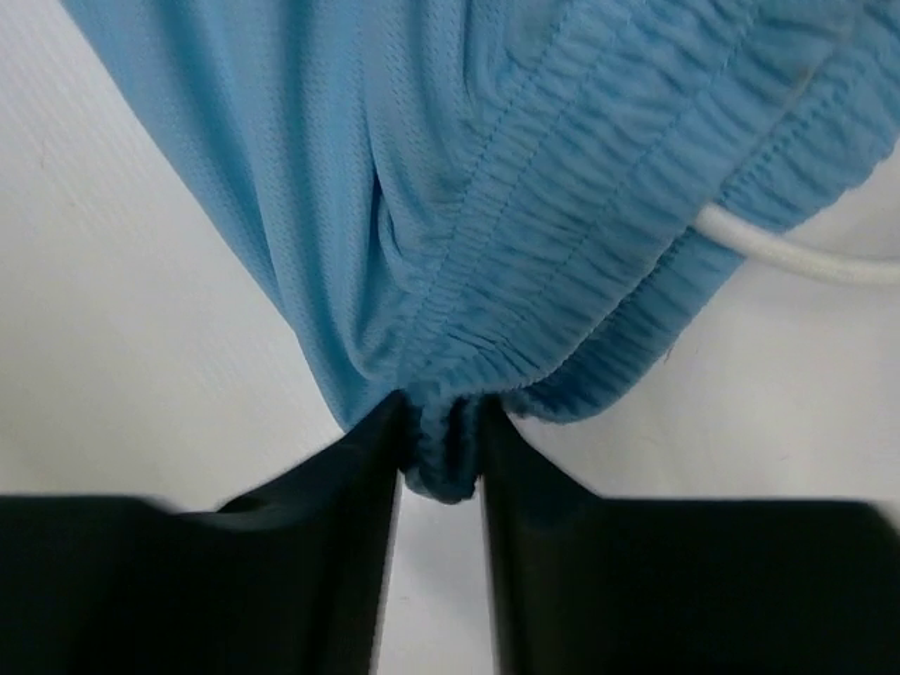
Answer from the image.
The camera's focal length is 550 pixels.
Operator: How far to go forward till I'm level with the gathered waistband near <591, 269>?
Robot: Estimated 1.4 cm.
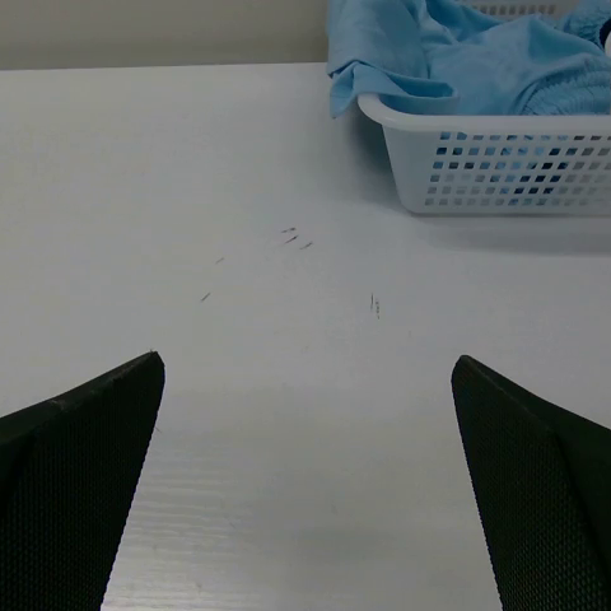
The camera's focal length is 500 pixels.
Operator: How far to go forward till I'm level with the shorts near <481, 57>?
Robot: Estimated 37.7 cm.
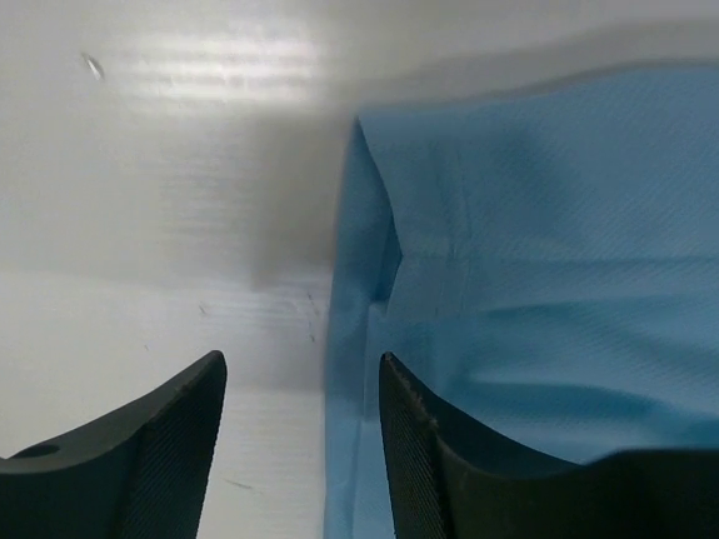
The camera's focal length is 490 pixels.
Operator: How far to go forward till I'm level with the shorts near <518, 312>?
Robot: Estimated 1.8 cm.
